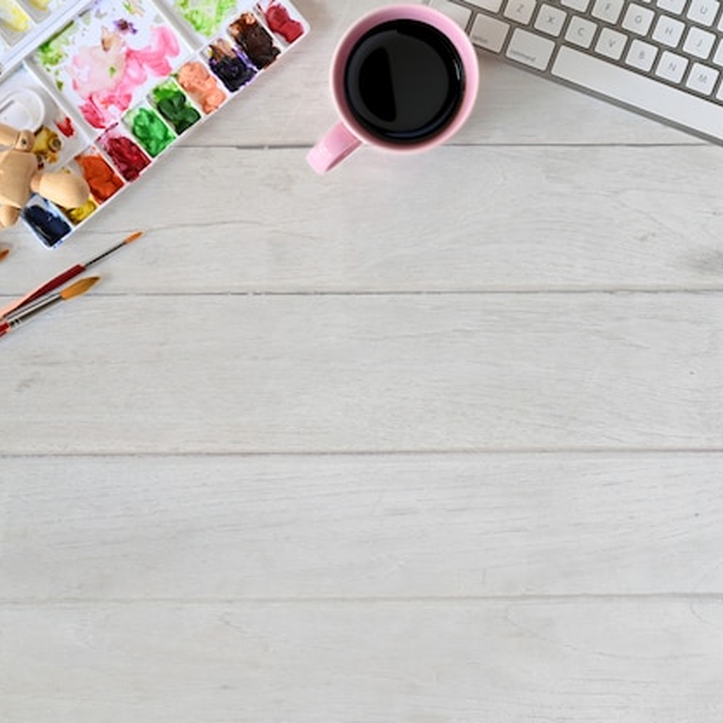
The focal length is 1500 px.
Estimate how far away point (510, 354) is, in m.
0.757
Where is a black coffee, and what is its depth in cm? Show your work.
Location: (404, 82)
Edge pixels: (401, 143), (406, 21)
Size in the image = √((406 − 401)² + (143 − 21)²) = 122 px
True size ≈ 5.9 cm
Distance = focal length × true size ÷ size in the image = 1500 × 5.9 ÷ 122 = 72.5 cm
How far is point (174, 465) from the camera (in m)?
0.757
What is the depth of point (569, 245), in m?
0.755
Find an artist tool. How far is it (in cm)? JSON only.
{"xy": [49, 285], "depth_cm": 74.5}
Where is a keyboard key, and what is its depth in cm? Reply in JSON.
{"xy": [644, 92], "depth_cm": 74.2}
